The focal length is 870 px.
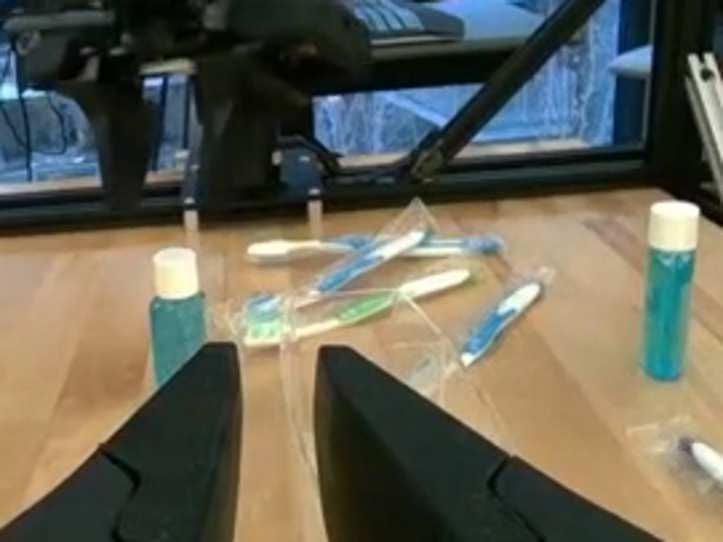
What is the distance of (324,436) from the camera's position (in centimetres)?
10.0

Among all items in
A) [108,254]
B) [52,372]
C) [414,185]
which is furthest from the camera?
[414,185]

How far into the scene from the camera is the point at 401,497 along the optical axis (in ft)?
0.25

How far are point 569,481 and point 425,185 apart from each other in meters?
0.40

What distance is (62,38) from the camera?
42.4 centimetres

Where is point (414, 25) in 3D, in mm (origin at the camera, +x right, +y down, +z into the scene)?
(70, -345, 1235)

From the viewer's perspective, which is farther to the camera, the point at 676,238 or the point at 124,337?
the point at 124,337

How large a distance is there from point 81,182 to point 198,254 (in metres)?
0.22

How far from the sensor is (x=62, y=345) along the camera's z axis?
53.8 centimetres

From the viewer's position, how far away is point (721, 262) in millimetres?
650

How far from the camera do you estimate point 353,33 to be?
39.2 cm

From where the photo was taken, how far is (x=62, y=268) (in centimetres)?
66.3

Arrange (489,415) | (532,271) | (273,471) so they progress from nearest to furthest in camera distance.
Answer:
1. (273,471)
2. (489,415)
3. (532,271)

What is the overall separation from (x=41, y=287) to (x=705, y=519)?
0.46 meters

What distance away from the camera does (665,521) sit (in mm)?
390

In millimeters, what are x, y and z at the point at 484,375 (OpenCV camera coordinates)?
(64, 57, 503)

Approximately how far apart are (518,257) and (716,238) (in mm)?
149

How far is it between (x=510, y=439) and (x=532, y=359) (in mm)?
86

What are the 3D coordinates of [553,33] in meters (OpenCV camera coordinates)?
(0.153, -0.195, 0.741)

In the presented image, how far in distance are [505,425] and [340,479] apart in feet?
1.22

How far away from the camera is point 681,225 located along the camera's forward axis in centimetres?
47.2

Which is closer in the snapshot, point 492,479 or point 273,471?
point 492,479

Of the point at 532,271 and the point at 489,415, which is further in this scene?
the point at 532,271
